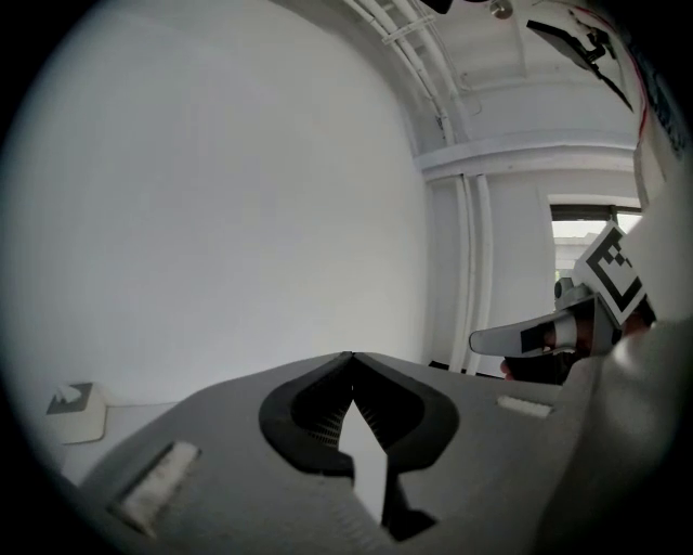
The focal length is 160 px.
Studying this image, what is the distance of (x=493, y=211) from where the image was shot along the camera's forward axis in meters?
1.066

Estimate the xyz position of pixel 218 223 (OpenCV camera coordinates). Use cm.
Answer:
(-30.2, -11.9, 31.4)

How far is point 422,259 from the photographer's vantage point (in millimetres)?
1187

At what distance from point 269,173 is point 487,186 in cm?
162.0

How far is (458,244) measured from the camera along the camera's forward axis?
1.277m

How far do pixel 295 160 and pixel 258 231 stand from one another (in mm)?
263

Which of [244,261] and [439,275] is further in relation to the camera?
[439,275]

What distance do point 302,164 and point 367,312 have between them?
631 mm

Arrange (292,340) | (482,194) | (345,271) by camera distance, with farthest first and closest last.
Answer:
(482,194)
(345,271)
(292,340)

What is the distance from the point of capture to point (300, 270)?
1.567 feet

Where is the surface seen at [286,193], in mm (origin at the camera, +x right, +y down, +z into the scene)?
(-179, -238, 433)

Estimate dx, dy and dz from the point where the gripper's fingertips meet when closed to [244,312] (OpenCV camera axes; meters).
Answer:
(-0.266, 0.042, 0.253)

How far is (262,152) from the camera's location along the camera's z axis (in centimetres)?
36.8

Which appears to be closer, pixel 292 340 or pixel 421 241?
pixel 292 340

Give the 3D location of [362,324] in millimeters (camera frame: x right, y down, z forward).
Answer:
(63, 217, 687)

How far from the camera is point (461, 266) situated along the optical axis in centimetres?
119.3

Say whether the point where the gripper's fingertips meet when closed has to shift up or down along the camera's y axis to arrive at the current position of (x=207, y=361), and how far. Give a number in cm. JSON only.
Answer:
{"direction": "down", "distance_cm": 15.4}

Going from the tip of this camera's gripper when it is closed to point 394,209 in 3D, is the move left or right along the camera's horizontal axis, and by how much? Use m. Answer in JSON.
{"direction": "right", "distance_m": 0.260}

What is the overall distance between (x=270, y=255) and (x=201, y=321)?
0.768 feet

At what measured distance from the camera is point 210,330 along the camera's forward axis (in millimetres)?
304

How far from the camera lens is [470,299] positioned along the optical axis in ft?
3.749

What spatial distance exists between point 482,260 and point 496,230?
1.015 ft

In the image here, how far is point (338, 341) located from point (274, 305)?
0.292 m

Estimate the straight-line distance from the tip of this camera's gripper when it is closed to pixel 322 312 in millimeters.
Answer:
443

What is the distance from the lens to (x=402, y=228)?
0.939 meters

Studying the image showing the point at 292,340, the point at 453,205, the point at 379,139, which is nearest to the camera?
the point at 292,340

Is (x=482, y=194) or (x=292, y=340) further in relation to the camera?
(x=482, y=194)
